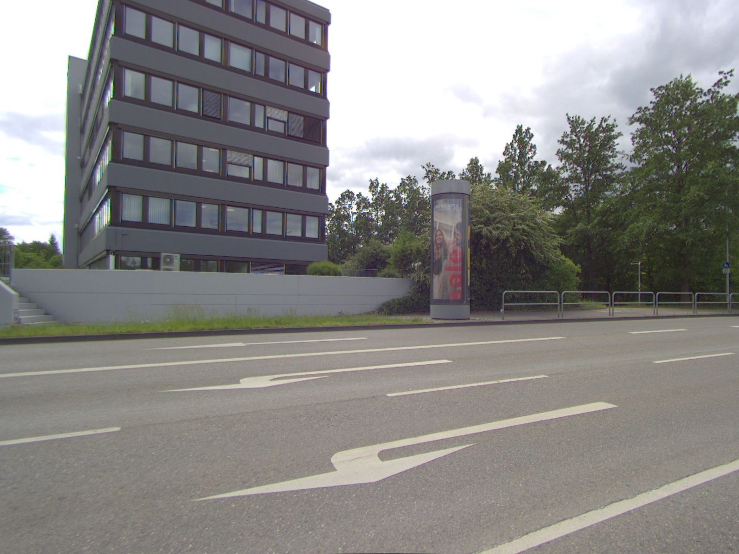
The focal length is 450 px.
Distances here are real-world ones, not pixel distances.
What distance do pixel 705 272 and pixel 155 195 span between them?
3824cm

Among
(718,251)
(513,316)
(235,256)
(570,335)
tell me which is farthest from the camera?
(718,251)

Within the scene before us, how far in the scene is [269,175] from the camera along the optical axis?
36403 millimetres

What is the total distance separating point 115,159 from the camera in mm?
25472

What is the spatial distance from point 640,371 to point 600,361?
0.80 metres

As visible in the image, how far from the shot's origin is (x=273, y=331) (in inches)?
445

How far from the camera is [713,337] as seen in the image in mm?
11435

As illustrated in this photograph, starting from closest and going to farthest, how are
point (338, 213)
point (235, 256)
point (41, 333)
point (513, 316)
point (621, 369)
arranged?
point (621, 369), point (41, 333), point (513, 316), point (235, 256), point (338, 213)

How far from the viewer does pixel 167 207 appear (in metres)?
32.2

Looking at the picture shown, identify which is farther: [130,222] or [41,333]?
[130,222]

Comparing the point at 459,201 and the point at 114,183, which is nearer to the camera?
the point at 459,201

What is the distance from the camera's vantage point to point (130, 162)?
1015 inches

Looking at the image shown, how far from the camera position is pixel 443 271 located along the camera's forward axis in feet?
52.5

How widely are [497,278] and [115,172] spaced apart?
21.0 m

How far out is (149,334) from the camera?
10309mm

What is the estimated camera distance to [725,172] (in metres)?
25.1

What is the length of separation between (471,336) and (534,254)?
12619 mm

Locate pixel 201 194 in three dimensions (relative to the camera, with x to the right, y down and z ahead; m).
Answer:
(-10.14, -4.77, 27.99)

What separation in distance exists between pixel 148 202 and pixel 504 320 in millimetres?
21430

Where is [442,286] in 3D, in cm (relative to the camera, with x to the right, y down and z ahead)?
(259, 33, 1601)

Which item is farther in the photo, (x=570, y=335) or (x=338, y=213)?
(x=338, y=213)

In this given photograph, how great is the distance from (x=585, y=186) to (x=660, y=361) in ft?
106

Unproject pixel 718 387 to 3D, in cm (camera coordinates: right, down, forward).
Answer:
(490, 149, 616)
